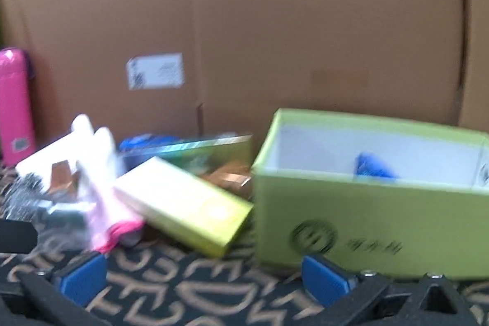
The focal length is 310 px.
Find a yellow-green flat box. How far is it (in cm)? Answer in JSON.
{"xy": [186, 209], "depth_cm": 27.1}
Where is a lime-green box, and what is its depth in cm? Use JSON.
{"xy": [387, 217], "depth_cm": 18.9}
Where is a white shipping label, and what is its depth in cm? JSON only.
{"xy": [155, 71], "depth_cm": 37.3}
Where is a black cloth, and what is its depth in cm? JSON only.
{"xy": [210, 300], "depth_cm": 21.0}
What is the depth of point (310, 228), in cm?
21.8
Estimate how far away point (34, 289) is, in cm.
7.4
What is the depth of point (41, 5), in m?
0.392
